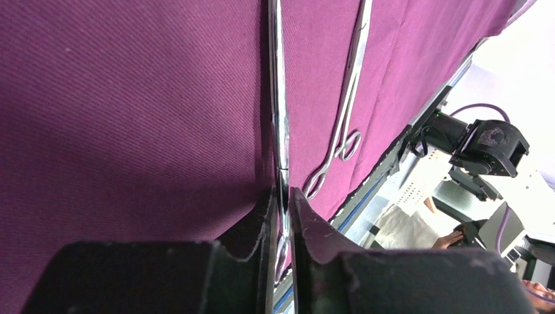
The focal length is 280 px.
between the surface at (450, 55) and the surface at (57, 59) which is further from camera the surface at (450, 55)
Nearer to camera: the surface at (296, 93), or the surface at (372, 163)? the surface at (296, 93)
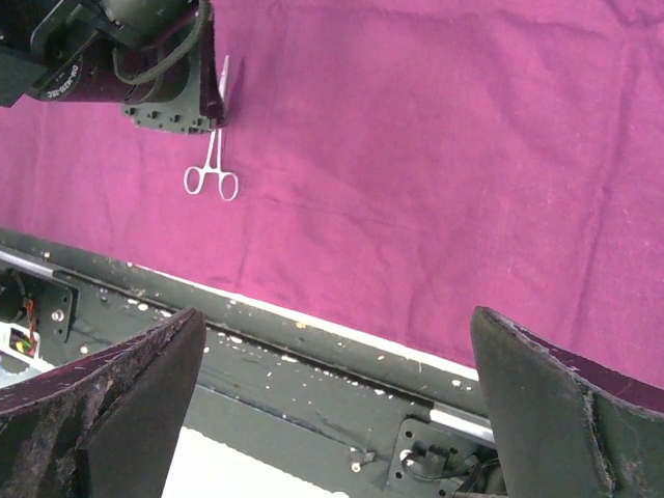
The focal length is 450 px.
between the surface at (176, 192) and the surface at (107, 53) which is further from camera the surface at (176, 192)
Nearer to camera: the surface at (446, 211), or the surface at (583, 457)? the surface at (583, 457)
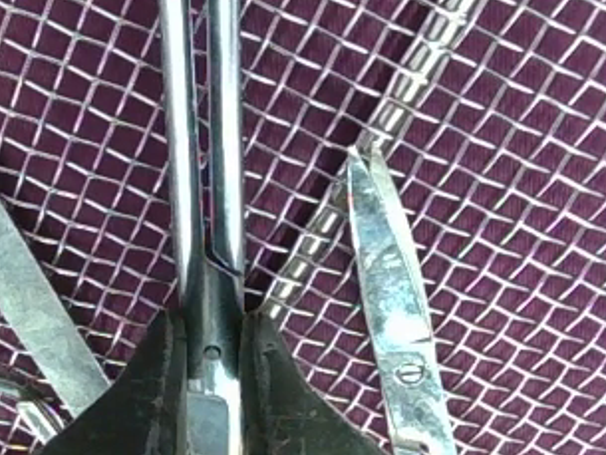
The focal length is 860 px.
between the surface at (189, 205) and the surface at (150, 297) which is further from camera the surface at (150, 297)
